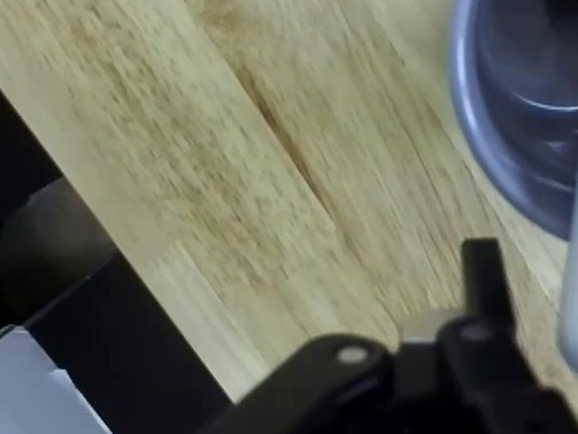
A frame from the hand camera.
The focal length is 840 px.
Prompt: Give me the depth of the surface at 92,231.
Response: 42 in

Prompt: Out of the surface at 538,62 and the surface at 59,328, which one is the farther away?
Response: the surface at 59,328

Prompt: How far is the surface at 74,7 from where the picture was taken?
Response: 12 in

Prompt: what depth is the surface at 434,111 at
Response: 11 in

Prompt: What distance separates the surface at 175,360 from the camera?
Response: 37 in

